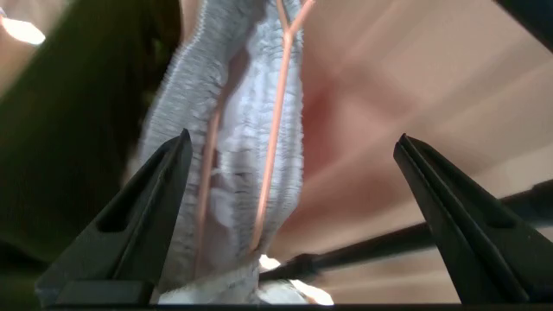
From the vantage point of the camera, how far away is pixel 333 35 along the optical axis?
1.584 ft

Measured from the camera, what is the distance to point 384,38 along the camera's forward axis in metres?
0.442
